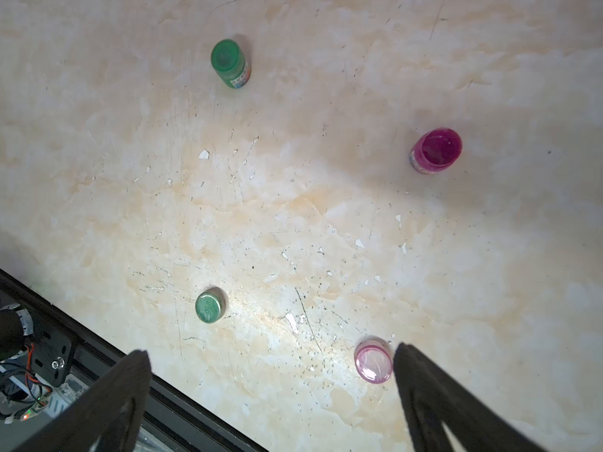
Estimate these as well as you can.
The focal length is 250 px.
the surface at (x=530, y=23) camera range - 0.245 metres.
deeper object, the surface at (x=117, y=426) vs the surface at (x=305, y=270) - The surface at (x=305, y=270).
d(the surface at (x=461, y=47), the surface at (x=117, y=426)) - 0.347 metres.
